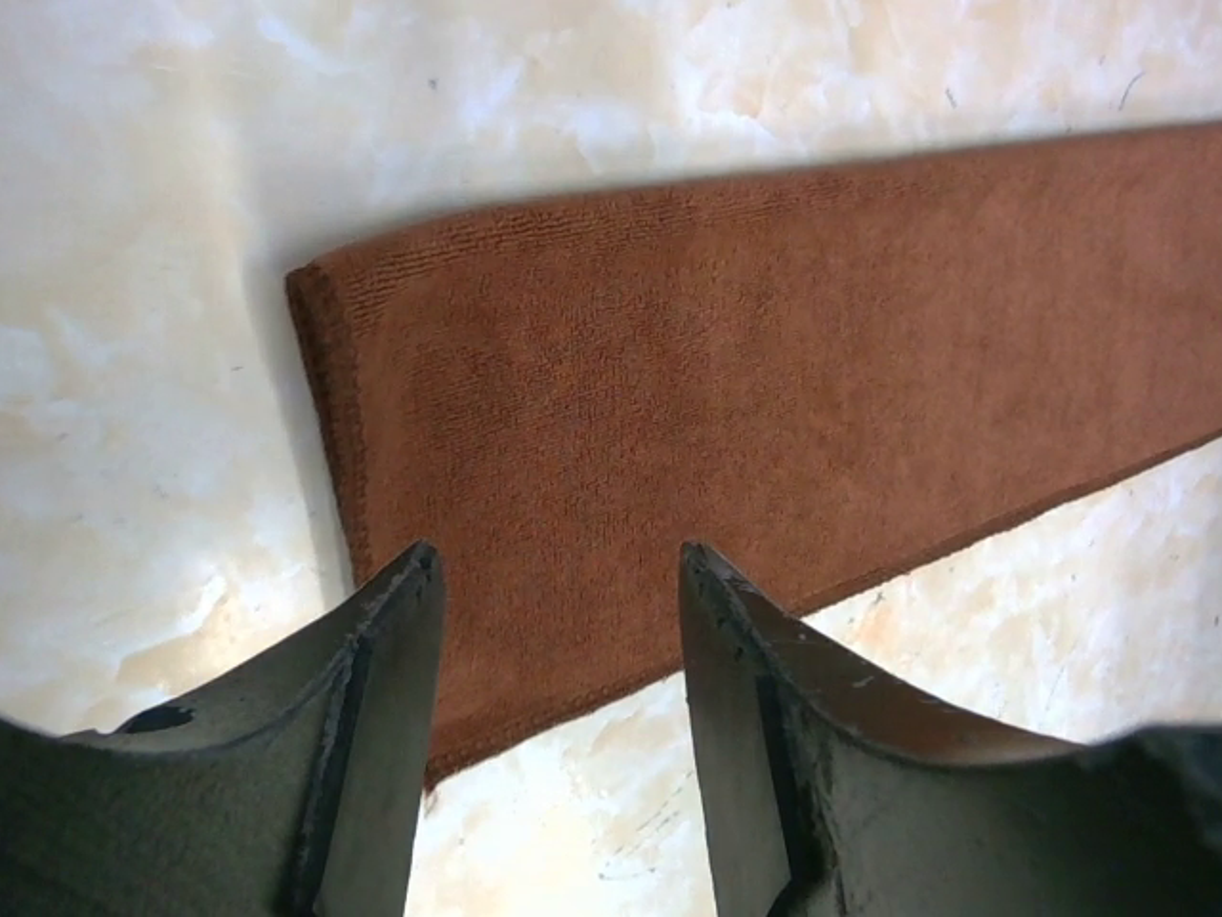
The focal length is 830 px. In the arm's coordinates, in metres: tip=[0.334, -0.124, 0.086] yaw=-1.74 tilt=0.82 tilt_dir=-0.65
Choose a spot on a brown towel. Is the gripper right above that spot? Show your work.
Brown towel: at (806, 367)
Where the gripper would land: (444, 495)
Gap right in the image ~ 0.120 m
Gap up in the image ~ 0.029 m
Image right, in the arm's axes = (cos(yaw), sin(yaw)) = (cos(-1.74), sin(-1.74)) = (-0.168, -0.986)
Image up, in the arm's axes = (-sin(yaw), cos(yaw)) = (0.986, -0.168)
Move = gap right * image right + gap up * image up = 0.120 * (-0.168, -0.986) + 0.029 * (0.986, -0.168) = (0.008, -0.123) m
Target = tip + move = (0.334, -0.124) + (0.008, -0.123) = (0.342, -0.247) m
Distance to move = sqrt(0.008**2 + (-0.123)**2) = 0.123 m
Lined up (within 0.02 m)? 0.123 >= 0.02, so no
